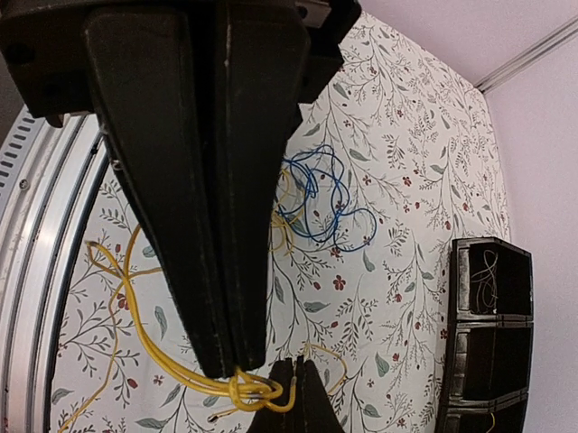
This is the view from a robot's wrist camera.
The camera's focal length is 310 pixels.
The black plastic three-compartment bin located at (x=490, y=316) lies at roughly 345 mm from the camera.
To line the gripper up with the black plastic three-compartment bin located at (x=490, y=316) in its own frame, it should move 275 mm right and 185 mm down.
